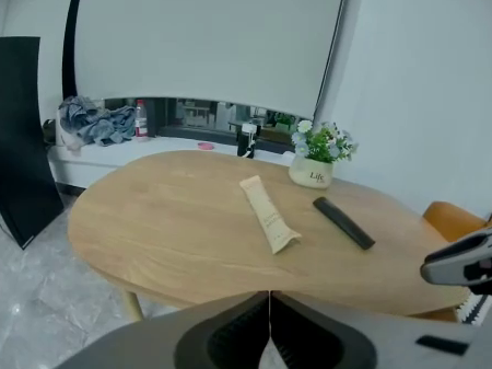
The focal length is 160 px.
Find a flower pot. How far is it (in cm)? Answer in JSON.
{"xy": [306, 172], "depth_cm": 43.0}
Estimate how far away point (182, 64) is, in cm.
60.1
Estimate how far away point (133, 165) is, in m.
0.366
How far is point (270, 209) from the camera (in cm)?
27.3
